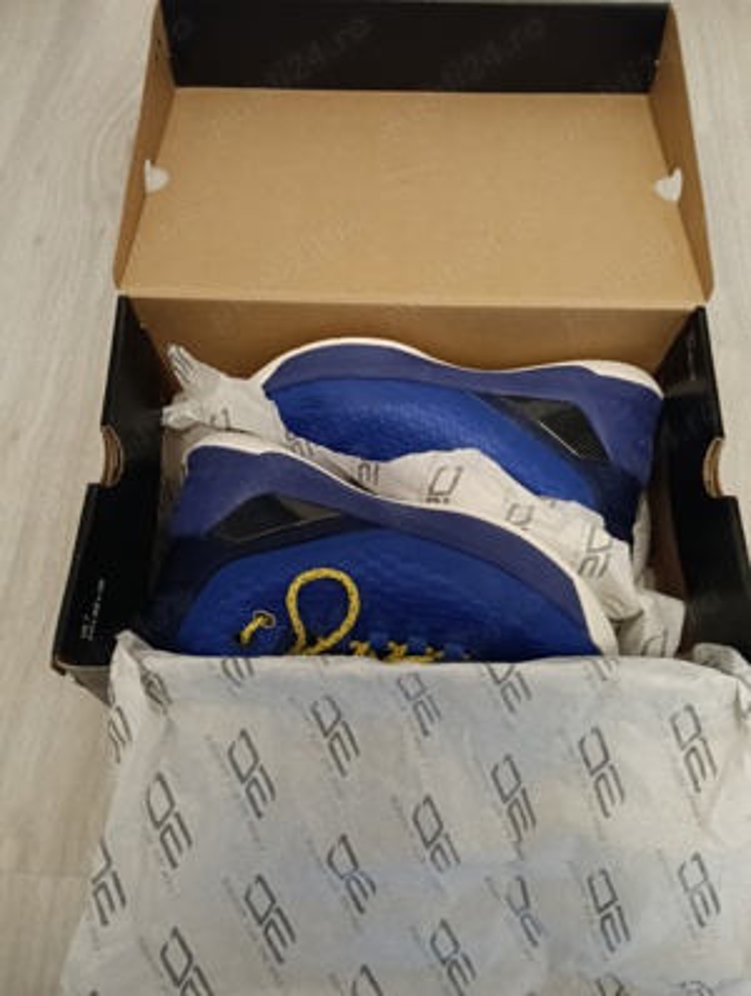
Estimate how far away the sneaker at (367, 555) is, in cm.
46.1
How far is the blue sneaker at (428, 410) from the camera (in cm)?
49.9
